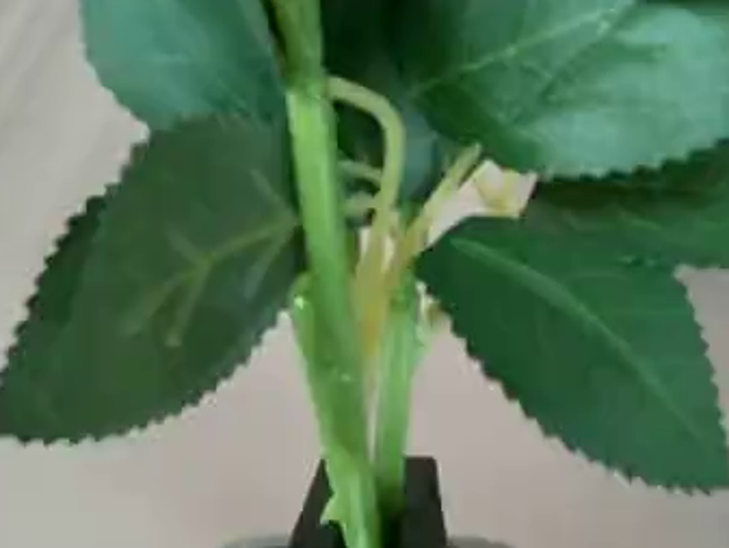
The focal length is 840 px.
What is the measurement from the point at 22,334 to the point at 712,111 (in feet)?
0.27

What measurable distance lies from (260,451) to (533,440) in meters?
0.14

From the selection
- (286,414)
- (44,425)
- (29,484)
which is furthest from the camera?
(29,484)

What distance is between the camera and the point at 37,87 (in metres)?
0.45

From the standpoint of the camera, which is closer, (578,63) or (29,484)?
(578,63)

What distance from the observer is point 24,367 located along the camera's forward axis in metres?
0.08

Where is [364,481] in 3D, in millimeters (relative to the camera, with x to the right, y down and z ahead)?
(0, 29, 120)

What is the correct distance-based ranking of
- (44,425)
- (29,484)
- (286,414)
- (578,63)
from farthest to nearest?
(29,484)
(286,414)
(578,63)
(44,425)

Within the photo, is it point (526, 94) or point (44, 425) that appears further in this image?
point (526, 94)

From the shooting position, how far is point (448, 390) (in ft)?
1.34

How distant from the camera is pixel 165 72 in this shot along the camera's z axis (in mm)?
103

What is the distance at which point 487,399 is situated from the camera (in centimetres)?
40.5

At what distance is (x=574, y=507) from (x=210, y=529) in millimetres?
185

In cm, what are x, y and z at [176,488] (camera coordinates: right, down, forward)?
(-9.6, 11.0, 44.8)

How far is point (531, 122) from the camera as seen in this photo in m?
0.11

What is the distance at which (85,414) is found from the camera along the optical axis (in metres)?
0.08

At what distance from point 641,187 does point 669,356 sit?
30mm

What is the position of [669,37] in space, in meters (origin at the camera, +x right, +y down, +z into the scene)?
(0.038, -0.029, 0.099)

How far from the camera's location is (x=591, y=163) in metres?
0.11

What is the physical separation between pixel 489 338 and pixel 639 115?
1.34 inches

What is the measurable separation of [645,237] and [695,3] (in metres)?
0.04

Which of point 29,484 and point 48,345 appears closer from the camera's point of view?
point 48,345

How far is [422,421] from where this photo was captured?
1.353 feet
